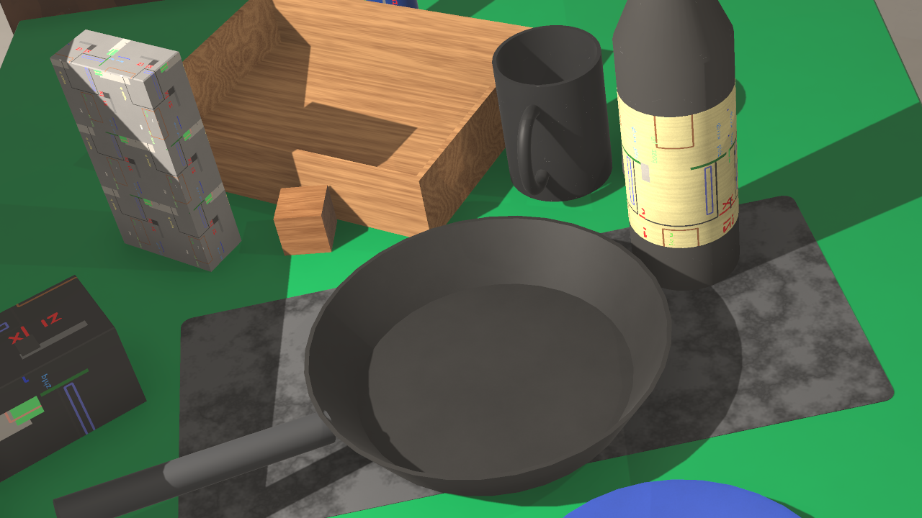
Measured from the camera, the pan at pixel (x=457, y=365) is 963 mm away.
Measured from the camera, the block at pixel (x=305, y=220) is 1060 mm away.
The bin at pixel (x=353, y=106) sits 1216 mm from the camera.
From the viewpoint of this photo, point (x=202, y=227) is 1060 mm away.
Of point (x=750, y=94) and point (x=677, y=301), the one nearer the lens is point (x=677, y=301).
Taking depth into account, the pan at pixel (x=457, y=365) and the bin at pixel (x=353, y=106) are 337 mm apart.
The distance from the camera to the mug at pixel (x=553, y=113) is 1030 mm.
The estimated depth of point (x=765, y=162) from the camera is 1082 mm.
